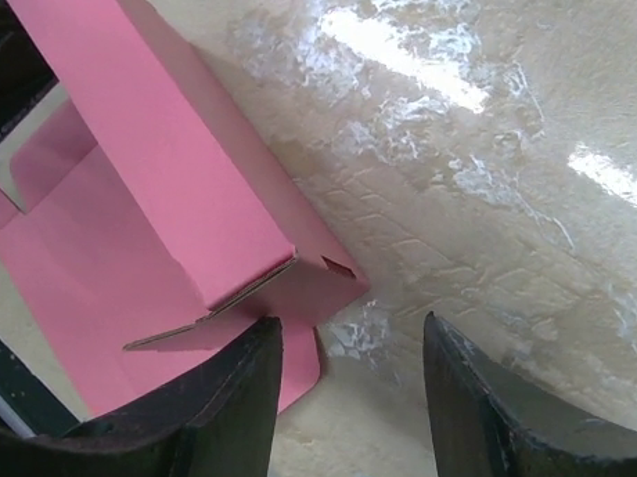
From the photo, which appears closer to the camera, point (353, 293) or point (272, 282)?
point (272, 282)

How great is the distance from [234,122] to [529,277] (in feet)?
0.348

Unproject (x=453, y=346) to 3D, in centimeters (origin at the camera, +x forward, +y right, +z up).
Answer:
(11.2, 2.8, -2.3)

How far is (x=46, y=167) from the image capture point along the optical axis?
0.249 m

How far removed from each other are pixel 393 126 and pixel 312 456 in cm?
12.4

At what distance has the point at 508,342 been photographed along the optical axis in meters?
0.170

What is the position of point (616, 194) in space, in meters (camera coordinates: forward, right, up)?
(0.158, 0.089, 0.013)

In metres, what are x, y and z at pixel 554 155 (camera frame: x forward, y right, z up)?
(0.166, 0.073, 0.026)

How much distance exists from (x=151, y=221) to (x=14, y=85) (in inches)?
3.46

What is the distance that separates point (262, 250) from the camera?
12.1 centimetres

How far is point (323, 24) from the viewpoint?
202mm

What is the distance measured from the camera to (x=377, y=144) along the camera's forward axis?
0.192 m

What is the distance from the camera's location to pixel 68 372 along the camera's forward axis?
241 mm

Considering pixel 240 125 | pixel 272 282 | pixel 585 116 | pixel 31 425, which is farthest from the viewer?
pixel 31 425

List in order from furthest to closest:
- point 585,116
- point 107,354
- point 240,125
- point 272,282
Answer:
point 107,354 > point 240,125 > point 585,116 > point 272,282

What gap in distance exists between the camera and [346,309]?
19.5 cm

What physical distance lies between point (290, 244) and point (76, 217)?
0.154 metres

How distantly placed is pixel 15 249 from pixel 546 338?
22.9cm

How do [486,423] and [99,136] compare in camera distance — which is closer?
[486,423]

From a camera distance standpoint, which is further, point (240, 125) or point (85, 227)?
point (85, 227)

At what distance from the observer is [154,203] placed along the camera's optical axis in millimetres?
129

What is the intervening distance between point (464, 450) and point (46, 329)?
21.3 centimetres

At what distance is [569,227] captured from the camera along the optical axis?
16.3 cm
